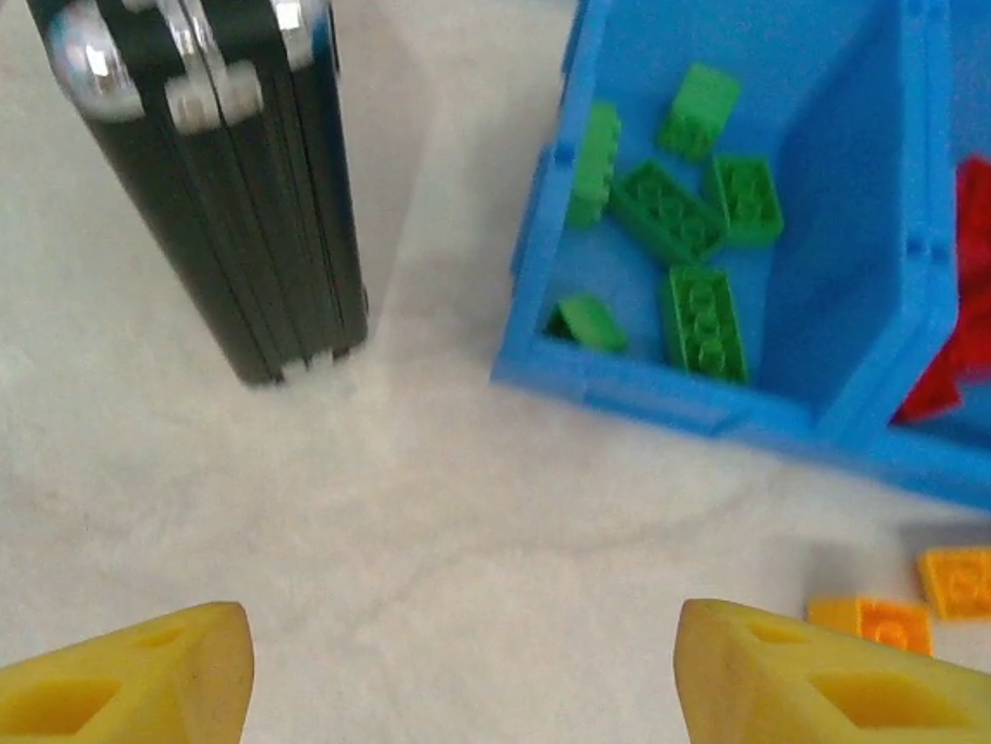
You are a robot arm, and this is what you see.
The blue tray at [850, 54], left of the hand or right of it? -> right
Along the gripper's pointing direction, how far is the fingertip plane from the green lego at [696, 296]? Give it in m. -> 0.267 metres
Is the blue tray at [850, 54] still farther away than 0.4 metres along the line the tool tip is pointing? -> no
What lateral correction lines the TCP up with the green lego at [696, 296]? Give it in m. -> right: 0.124 metres
In the camera's picture, would you move the gripper up or down to point at the blue tray at [850, 54]? -> up
